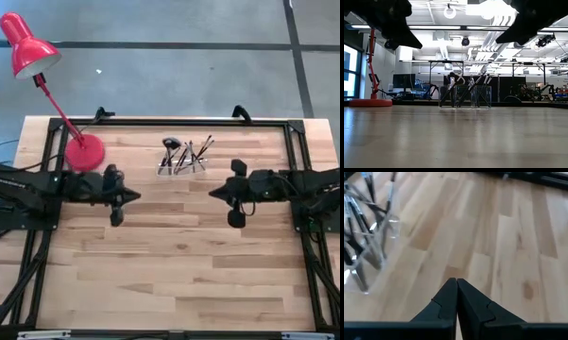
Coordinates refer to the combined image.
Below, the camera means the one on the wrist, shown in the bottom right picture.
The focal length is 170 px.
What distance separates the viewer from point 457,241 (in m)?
0.361

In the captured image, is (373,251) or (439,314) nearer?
(439,314)

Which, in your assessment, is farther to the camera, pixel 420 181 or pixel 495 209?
pixel 420 181

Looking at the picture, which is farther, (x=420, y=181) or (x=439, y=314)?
(x=420, y=181)

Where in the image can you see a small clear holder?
(370, 253)

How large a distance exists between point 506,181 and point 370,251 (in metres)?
0.468

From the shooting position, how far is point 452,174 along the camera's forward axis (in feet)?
1.749

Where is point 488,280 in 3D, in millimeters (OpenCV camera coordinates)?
(58, 45, 315)

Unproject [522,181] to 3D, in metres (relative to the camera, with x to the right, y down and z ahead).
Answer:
(0.208, -0.234, 0.564)

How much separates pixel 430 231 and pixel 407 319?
0.190m

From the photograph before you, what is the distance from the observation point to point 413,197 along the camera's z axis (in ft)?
1.420

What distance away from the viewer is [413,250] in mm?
330

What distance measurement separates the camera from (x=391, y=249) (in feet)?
1.057

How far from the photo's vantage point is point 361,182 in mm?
436

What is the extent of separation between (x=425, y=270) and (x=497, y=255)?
0.489 ft

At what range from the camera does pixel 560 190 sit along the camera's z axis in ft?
1.837

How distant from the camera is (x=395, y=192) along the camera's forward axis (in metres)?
0.435

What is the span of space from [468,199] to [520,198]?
15.5 cm
